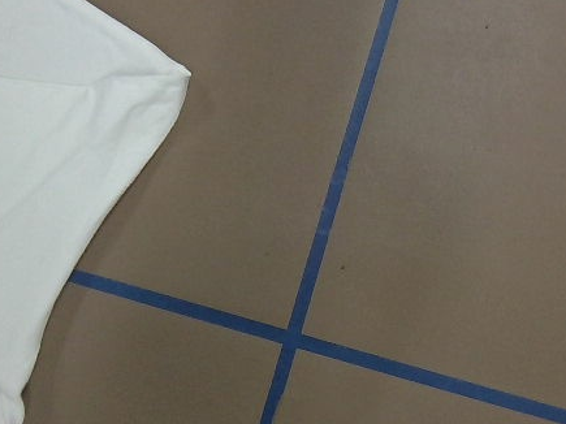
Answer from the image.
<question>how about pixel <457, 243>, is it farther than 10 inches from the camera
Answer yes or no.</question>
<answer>yes</answer>
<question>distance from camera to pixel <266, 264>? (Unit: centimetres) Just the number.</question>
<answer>42.7</answer>
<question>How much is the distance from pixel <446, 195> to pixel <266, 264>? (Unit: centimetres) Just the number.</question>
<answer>13.9</answer>
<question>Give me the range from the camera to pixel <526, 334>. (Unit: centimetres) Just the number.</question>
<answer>40.5</answer>
